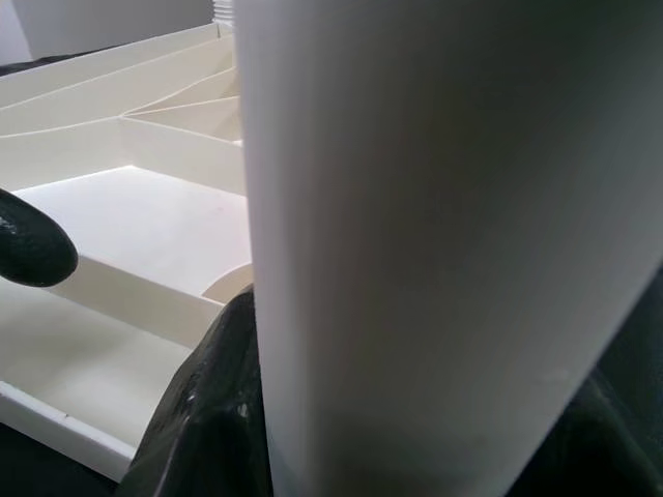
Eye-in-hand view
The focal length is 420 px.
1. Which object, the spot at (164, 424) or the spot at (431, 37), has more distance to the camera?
The spot at (164, 424).
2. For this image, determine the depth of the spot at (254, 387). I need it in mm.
About 60 mm.
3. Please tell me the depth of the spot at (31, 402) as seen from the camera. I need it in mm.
About 119 mm.
